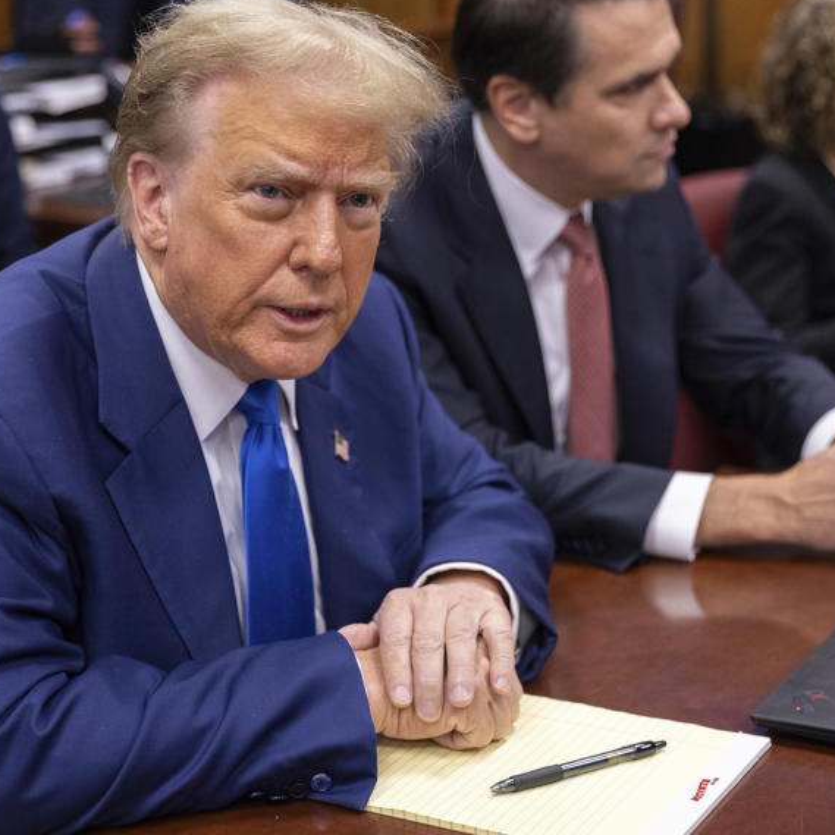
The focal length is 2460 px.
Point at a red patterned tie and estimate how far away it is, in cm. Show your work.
Location: (589, 349)
Edges: (580, 217), (595, 458)
Apparent size = sqrt((595 - 580)^2 + (458 - 217)^2) = 241 px
Real size ≈ 22.3 cm
Distance from the camera = focal length * real size / apparent size = 2460 * 22.3 / 241 = 227.6 cm
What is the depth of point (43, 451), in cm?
167.1
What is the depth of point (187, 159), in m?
1.69
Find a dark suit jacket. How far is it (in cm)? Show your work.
Location: (646, 338)
Edges: (391, 223), (787, 461)
Apparent size = sqrt((787 - 391)^2 + (461 - 223)^2) = 462 px
Real size ≈ 42.3 cm
Distance from the camera = focal length * real size / apparent size = 2460 * 42.3 / 462 = 225.2 cm
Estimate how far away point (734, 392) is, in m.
2.36
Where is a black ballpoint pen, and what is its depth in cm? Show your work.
Location: (577, 766)
Edges: (490, 788), (664, 743)
Apparent size = sqrt((664 - 490)^2 + (788 - 743)^2) = 180 px
Real size ≈ 11.9 cm
Distance from the camera = focal length * real size / apparent size = 2460 * 11.9 / 180 = 162.6 cm
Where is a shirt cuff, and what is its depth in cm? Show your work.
Location: (508, 596)
Edges: (445, 562), (531, 631)
Apparent size = sqrt((531 - 445)^2 + (631 - 562)^2) = 110 px
Real size ≈ 8.0 cm
Distance from the camera = focal length * real size / apparent size = 2460 * 8.0 / 110 = 178.9 cm
